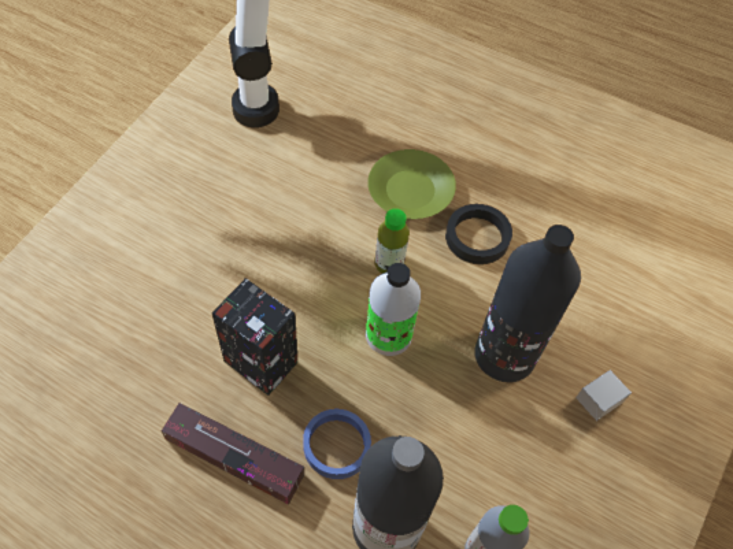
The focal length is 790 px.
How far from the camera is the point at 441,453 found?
1104 millimetres

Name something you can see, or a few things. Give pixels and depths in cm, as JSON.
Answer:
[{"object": "bottle", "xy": [395, 497], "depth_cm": 81.2}, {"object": "plate", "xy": [411, 182], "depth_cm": 133.7}]

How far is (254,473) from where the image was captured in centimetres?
103.8

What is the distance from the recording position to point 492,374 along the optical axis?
1.157 m

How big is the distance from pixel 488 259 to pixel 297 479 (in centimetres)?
45.6

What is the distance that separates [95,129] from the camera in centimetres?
246.9

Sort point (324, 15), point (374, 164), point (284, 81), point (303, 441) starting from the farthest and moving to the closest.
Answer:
point (324, 15), point (284, 81), point (374, 164), point (303, 441)

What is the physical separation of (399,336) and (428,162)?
359mm

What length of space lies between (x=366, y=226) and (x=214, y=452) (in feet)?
1.470

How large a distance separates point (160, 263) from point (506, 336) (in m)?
0.546

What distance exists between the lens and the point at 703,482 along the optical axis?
3.626ft

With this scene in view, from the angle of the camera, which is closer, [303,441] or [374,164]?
[303,441]

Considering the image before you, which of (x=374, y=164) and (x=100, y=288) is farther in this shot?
(x=374, y=164)

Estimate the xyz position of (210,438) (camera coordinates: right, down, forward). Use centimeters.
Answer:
(-21.1, 22.3, 105.8)

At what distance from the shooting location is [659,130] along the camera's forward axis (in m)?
1.422

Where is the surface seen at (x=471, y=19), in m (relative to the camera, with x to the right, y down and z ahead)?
(0.356, -0.871, 2.782)

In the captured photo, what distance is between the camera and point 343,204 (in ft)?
4.308

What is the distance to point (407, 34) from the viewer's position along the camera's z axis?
1524 mm
